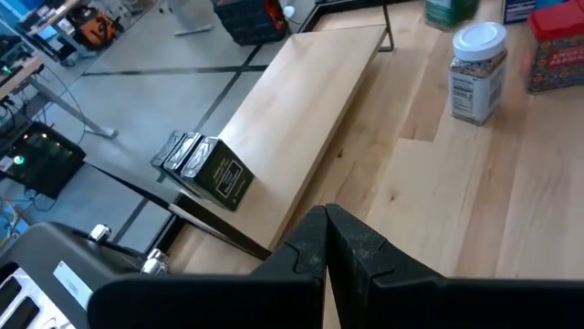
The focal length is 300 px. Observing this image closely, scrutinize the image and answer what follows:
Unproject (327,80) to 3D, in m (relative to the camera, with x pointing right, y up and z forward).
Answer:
(0.051, 0.133, 0.458)

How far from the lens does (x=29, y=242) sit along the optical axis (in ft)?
0.963

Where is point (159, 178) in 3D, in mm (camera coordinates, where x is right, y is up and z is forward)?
(-935, -81, 2041)

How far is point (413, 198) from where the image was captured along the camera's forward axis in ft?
1.117

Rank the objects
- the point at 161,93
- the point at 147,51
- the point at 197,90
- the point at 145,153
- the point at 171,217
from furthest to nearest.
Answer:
the point at 147,51, the point at 161,93, the point at 197,90, the point at 145,153, the point at 171,217

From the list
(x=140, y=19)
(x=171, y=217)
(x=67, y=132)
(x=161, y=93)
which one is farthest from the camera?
(x=140, y=19)

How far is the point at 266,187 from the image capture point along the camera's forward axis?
0.383 metres

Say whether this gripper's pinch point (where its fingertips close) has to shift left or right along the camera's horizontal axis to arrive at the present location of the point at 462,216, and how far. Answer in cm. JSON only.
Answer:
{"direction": "right", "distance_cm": 16.6}

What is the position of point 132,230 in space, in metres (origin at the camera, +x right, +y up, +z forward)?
(-1.022, -0.403, 1.858)

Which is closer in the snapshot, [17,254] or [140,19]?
[17,254]

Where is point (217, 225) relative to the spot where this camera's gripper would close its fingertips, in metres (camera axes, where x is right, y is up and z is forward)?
(-0.078, -0.032, 0.152)

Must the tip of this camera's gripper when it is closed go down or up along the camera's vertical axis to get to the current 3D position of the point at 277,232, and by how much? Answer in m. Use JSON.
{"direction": "down", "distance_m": 0.057}

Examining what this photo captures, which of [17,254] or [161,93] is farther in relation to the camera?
[161,93]

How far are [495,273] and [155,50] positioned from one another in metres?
4.242

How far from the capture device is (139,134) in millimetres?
2581

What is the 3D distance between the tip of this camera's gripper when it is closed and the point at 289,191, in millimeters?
256

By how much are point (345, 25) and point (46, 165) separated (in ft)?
9.814

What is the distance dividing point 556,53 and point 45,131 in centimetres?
330.1

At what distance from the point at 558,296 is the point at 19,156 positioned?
334.6 centimetres

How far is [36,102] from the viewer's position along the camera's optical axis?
2.749 m

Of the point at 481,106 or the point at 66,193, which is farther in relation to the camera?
the point at 66,193

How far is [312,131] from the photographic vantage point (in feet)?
1.338

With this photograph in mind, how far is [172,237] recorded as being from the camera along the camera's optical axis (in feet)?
1.516

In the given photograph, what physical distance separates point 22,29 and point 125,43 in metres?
1.150

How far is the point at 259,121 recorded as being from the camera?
46.9 centimetres

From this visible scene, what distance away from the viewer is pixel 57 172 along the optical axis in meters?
2.594

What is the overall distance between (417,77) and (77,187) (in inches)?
114.98
